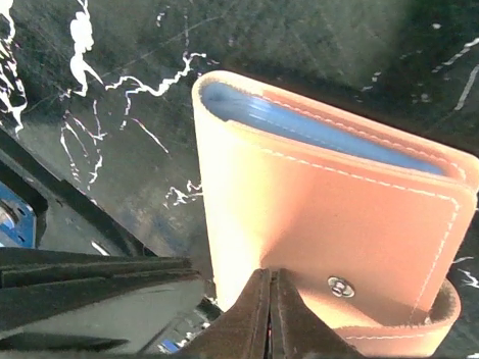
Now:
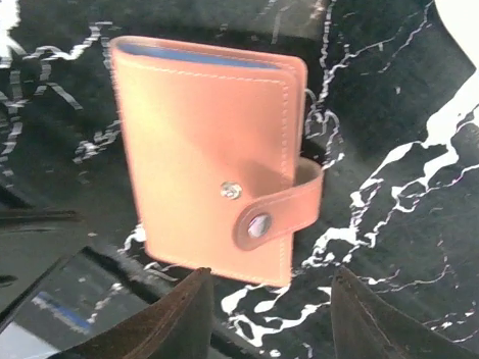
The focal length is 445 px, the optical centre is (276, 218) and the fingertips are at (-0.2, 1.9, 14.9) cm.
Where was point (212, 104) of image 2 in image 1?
[334, 208]
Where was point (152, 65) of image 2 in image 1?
[248, 140]
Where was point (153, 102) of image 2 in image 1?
[246, 187]
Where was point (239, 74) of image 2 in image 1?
[383, 178]
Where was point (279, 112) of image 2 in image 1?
[436, 235]
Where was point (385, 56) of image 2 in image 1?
out of view
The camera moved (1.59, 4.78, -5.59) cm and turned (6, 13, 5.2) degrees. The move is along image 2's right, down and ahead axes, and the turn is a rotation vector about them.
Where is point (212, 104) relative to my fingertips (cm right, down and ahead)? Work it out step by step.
Match in image 1: (334, 208)
Lens distortion: small
With the camera's turn undone = (334, 208) rotated by (-6, -13, -5.2) degrees = (234, 254)
Parallax in y = 254 - 104 = 150 px
Pixels from centre = 254 - 218 = 36 px
Depth = (focal length × move down - pixels from centre × move ahead) / parallax = (445 × 4.78 - 36 × (-5.59)) / 150 = (2127.1 - (-201.24)) / 150 = 2328.34 / 150 = 15.5 cm
Right of the camera = (x - centre x) × depth / focal length = (212 - 276) × 15.5 / 445 = -2.2 cm
Down from the camera = (y - centre y) × depth / focal length = (104 - 218) × 15.5 / 445 = -4.0 cm
From the fingertips = (right, down, depth) - fingertips = (-2.2, -4.0, 15.5) - (-0.2, 1.9, 14.9) = (-2.0, -5.9, 0.6) cm
Between the fingers? no
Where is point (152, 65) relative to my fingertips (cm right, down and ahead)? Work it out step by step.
Match in image 1: (248, 140)
Lens distortion: small
With the camera's turn undone = (248, 140) rotated by (-6, -13, -5.2) degrees = (139, 193)
Parallax in y = 193 - 65 = 128 px
Pixels from centre = 193 - 218 = -25 px
Depth = (focal length × move down - pixels from centre × move ahead) / parallax = (445 × 4.78 - (-25) × (-5.59)) / 128 = (2127.1 - 139.75) / 128 = 1987.35 / 128 = 15.5 cm
Right of the camera = (x - centre x) × depth / focal length = (152 - 276) × 15.5 / 445 = -4.3 cm
Down from the camera = (y - centre y) × depth / focal length = (65 - 218) × 15.5 / 445 = -5.3 cm
From the fingertips = (right, down, depth) - fingertips = (-4.3, -5.3, 15.5) - (-0.2, 1.9, 14.9) = (-4.1, -7.2, 0.6) cm
Between the fingers? no
